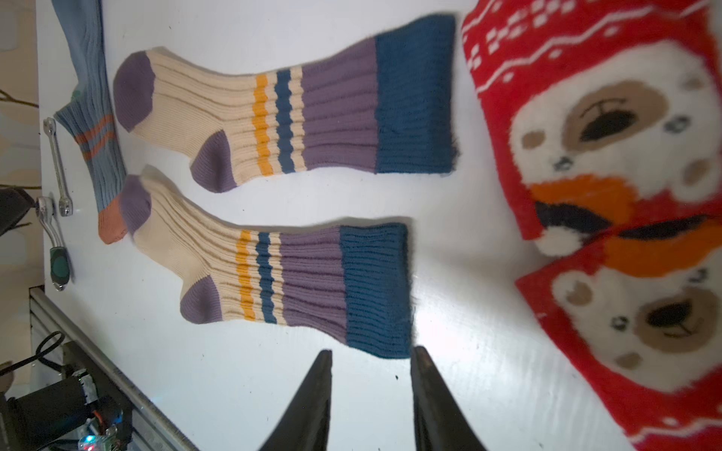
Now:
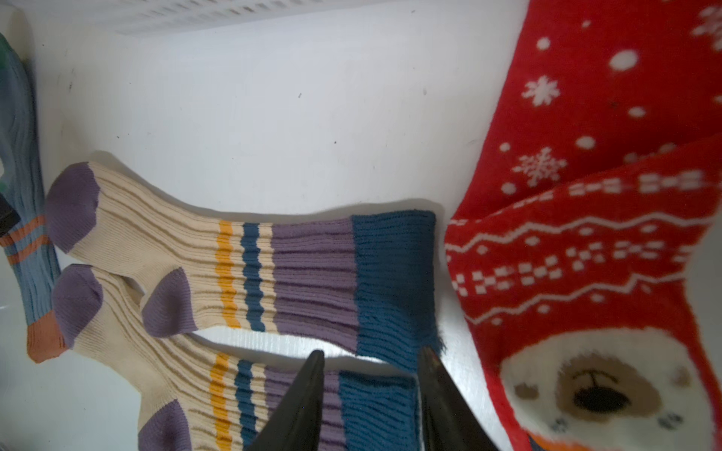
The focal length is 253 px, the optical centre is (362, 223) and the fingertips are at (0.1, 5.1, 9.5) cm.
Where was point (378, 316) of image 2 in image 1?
[396, 128]
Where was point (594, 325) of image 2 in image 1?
[607, 56]
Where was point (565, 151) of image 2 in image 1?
out of view
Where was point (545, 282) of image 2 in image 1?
[557, 19]
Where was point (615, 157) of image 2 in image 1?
out of view
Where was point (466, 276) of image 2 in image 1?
[480, 43]
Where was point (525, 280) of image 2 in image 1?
[537, 20]
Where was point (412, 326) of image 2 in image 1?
[428, 128]
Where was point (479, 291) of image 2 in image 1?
[491, 51]
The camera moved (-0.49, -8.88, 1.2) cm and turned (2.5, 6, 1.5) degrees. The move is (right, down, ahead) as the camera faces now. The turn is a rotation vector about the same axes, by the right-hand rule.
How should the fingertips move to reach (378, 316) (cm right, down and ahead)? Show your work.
Match in image 1: (396, 128)
Lens distortion: small
Corrected for the turn = (396, 128) rotated by (-2.5, -6, -1.5) degrees = (367, 141)
Parallax in y = 141 - 316 = -175 px
Pixels from centre = 141 - 223 = -82 px
Depth = (focal length * move down - pixels from centre * move ahead) / parallax = (253 * (-8.88) - (-82) * 1.2) / (-175) = (-2246.64 - (-98.4)) / (-175) = -2148.24 / (-175) = 12.3 cm
Right of the camera ~ 0.7 cm
Down from the camera ~ 4.2 cm
From the fingertips = (right, down, depth) - fingertips = (0.7, 4.2, 12.3) - (0.1, 5.1, 9.5) = (0.6, -0.9, 2.8) cm
Between the fingers? no
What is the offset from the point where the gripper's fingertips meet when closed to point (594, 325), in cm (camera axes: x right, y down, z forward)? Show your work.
Match in image 1: (607, 56)
Lens distortion: small
Corrected for the turn = (607, 56) rotated by (-2.5, -6, -1.5) degrees = (551, 79)
Parallax in y = 79 - 325 = -246 px
Pixels from centre = 79 - 223 = -144 px
Depth = (focal length * move down - pixels from centre * move ahead) / parallax = (253 * (-8.88) - (-144) * 1.2) / (-246) = (-2246.64 - (-172.8)) / (-246) = -2073.84 / (-246) = 8.4 cm
Right of the camera ~ 7.7 cm
Down from the camera ~ 3.2 cm
From the fingertips = (right, down, depth) - fingertips = (7.7, 3.2, 8.4) - (0.1, 5.1, 9.5) = (7.6, -1.9, -1.1) cm
Between the fingers? no
